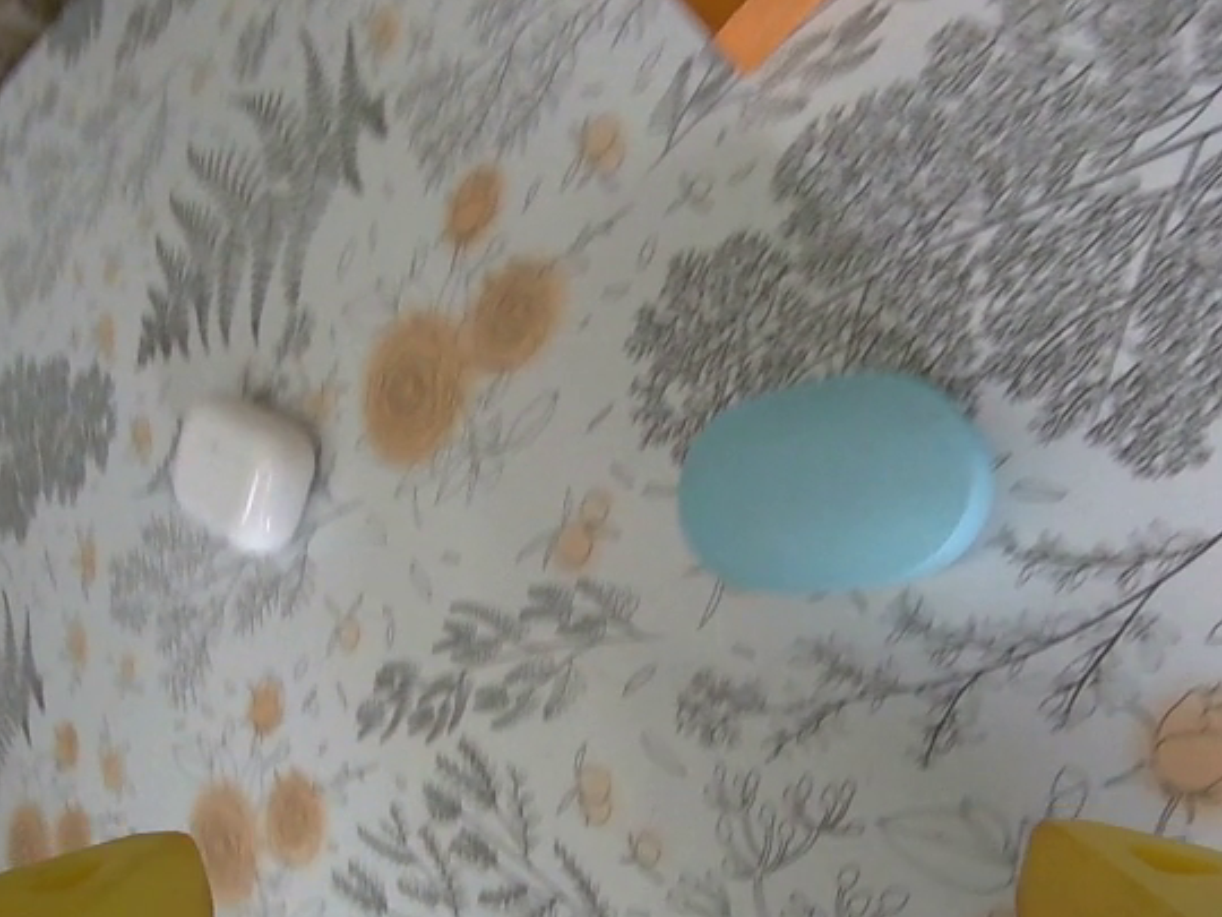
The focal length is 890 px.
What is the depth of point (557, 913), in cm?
22.3
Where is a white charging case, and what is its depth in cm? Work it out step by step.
Location: (243, 469)
Endpoints: (220, 536), (261, 411)
Span in pixels = sqrt((261 - 220)**2 + (536 - 411)**2) = 132 px
True span ~ 4.3 cm
Depth = focal length * true span / span in pixels = 890 * 4.3 / 132 = 29.0 cm
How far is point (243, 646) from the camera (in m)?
0.305
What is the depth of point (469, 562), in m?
0.248
